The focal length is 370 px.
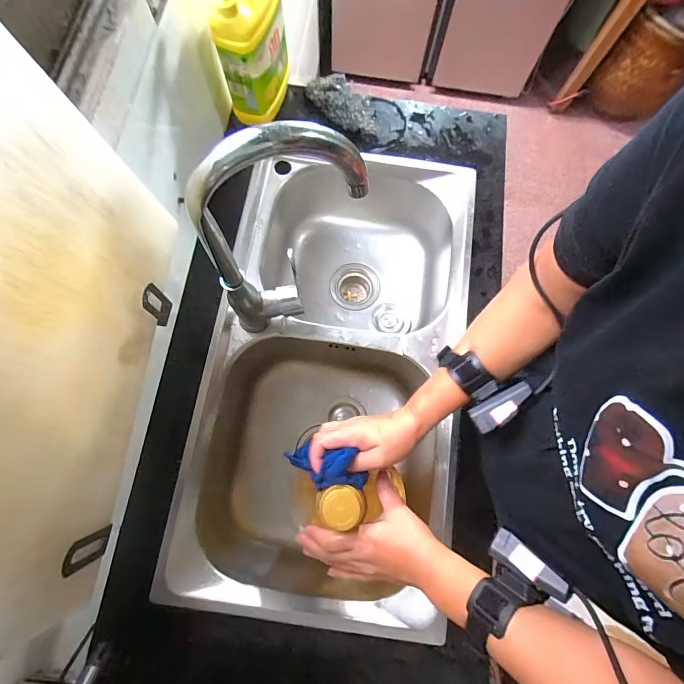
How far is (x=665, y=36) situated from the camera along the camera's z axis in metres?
1.314

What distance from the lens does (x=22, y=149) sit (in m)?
0.272

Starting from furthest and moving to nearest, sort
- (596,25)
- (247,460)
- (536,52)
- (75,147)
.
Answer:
(536,52) → (596,25) → (247,460) → (75,147)

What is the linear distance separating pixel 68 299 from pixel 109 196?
115 millimetres

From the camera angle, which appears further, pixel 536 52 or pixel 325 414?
pixel 536 52

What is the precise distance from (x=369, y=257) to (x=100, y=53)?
55.2 cm

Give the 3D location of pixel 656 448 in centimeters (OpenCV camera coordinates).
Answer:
(19.2, 6.5, 22.3)

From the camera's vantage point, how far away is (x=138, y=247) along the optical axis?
0.413m

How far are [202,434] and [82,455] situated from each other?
0.255 metres

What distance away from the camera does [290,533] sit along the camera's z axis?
2.258 feet

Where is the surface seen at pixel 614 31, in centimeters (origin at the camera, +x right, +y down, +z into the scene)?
(102.2, -116.4, 137.1)

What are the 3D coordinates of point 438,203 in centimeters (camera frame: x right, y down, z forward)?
(18.5, -26.4, 69.8)

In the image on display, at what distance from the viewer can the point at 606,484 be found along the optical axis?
0.838 ft

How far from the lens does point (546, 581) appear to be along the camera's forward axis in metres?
0.320

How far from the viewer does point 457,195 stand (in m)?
0.679

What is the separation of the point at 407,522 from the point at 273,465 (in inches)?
14.82

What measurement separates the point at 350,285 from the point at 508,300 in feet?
1.643

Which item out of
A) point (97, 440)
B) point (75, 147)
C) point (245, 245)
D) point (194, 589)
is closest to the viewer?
point (75, 147)

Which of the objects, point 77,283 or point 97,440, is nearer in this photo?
point 77,283

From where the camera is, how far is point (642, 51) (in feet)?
4.486

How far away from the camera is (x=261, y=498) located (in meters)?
0.688

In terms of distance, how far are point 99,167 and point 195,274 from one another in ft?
0.797

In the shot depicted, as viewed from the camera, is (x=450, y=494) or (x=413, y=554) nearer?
(x=413, y=554)
